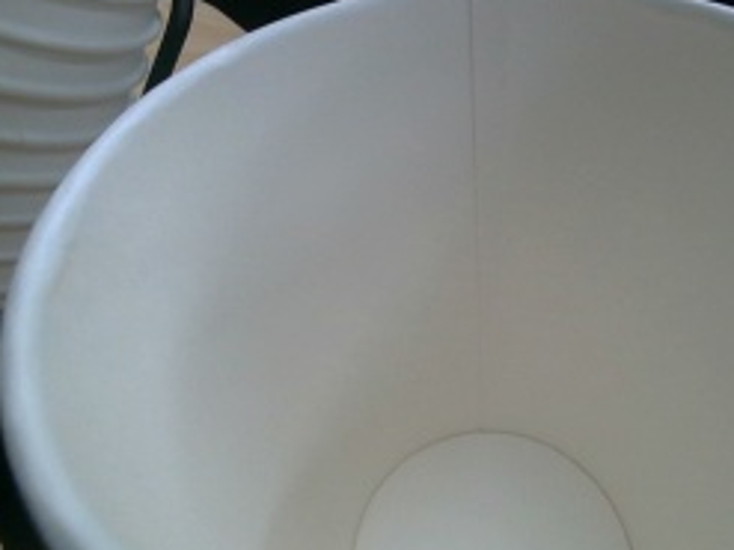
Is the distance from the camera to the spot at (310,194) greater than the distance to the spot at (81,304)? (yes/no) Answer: yes
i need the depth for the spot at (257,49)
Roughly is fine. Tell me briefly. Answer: That's 8 centimeters.
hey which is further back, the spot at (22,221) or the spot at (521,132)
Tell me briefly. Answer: It's the spot at (22,221).
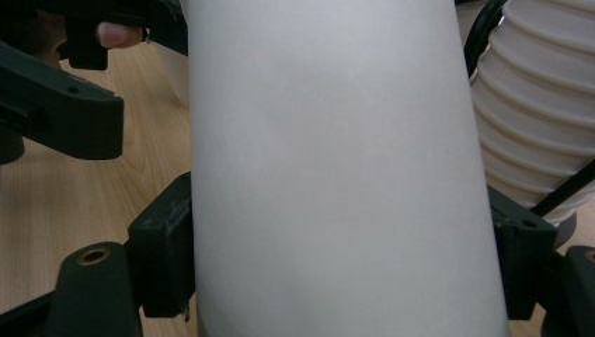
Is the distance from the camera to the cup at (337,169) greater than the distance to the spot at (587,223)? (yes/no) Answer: no
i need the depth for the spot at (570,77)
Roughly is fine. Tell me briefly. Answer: That's 13 centimeters.
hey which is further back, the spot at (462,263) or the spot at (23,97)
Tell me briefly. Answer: It's the spot at (23,97).
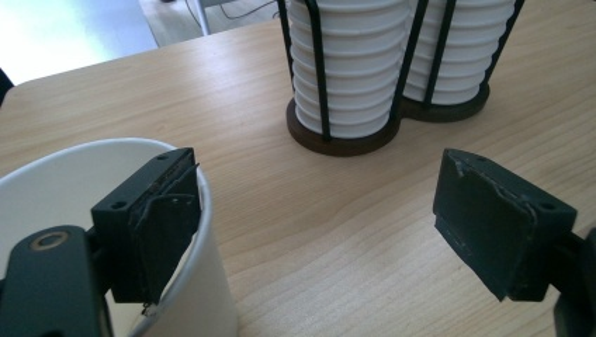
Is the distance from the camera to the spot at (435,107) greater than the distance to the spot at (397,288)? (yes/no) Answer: yes
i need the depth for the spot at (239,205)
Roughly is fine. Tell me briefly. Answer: That's 23 centimeters.
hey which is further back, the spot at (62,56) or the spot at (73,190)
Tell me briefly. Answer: It's the spot at (62,56).
